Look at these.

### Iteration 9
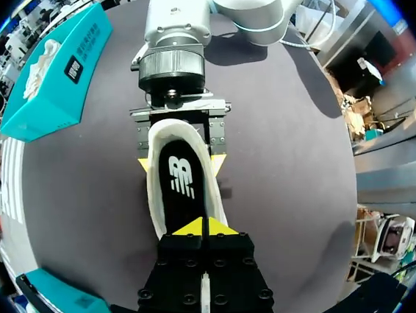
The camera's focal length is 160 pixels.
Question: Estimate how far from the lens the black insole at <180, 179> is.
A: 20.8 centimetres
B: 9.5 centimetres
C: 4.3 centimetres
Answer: A

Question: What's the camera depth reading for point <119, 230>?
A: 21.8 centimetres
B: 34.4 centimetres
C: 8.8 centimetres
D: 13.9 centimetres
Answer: A


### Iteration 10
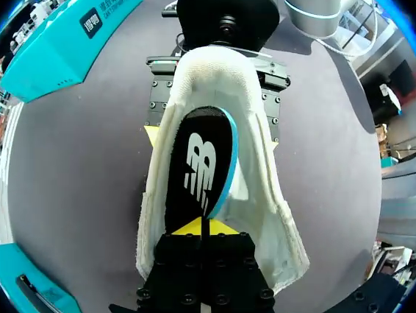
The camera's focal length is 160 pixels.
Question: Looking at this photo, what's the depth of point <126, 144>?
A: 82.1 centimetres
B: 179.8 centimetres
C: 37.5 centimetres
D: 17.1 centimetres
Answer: D


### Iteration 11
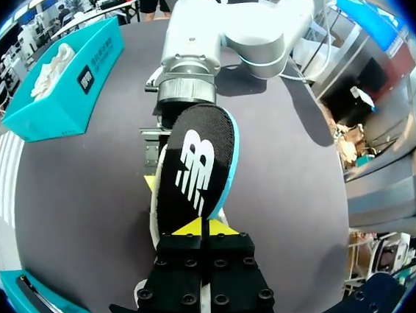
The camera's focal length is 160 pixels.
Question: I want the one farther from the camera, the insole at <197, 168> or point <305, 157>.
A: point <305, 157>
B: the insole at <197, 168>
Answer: A

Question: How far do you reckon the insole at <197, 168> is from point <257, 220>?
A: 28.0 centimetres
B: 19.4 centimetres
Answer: B

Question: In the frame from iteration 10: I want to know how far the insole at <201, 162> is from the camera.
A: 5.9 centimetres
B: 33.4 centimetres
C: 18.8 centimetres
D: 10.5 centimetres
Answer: D

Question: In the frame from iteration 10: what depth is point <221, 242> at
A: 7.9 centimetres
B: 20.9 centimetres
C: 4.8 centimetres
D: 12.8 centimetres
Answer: A

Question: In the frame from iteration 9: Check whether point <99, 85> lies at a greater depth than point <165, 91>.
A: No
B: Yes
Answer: B

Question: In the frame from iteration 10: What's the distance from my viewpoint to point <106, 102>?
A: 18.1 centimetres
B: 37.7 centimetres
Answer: A

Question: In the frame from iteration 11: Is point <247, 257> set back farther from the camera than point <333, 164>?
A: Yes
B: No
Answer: B

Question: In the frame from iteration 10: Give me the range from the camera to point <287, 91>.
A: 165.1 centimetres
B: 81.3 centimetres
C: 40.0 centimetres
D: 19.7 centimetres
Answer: D

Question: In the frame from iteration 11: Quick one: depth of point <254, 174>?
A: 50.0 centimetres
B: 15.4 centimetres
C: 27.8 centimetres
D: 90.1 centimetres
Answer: C

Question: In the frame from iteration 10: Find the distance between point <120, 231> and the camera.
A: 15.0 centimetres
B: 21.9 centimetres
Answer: A

